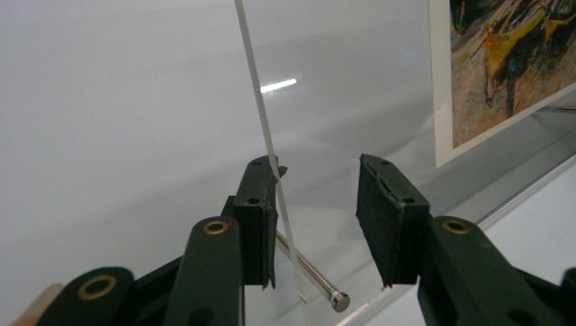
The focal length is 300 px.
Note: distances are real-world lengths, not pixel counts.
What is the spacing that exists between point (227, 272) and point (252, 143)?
0.497 ft

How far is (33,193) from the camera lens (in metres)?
0.159

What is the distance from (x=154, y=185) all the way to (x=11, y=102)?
4.70 inches

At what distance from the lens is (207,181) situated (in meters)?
0.182

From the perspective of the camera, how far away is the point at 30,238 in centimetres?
14.5

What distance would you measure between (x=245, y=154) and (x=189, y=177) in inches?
1.56

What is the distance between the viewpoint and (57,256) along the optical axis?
5.61 inches

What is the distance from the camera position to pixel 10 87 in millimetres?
203

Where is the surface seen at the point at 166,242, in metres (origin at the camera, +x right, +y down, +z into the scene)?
(-0.064, 0.042, 0.155)

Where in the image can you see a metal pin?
(311, 275)

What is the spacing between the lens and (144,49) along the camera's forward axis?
0.253 meters

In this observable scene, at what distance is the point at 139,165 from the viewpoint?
0.182 metres

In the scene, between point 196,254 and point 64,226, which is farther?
point 64,226

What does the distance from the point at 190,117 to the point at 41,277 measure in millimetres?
124

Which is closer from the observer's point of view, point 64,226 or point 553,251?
point 64,226

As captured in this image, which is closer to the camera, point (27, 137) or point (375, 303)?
point (375, 303)

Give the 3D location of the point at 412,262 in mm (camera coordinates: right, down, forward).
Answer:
(36, 29, 85)

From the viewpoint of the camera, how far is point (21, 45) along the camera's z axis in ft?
0.756
